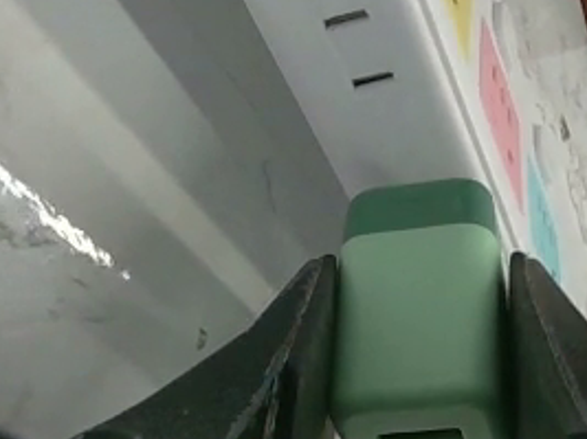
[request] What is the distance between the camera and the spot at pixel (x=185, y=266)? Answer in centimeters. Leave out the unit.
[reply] 17.1
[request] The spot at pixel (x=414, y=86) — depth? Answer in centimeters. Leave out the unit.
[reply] 14.9
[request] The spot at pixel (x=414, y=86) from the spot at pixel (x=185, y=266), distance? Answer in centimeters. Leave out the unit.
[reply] 5.6
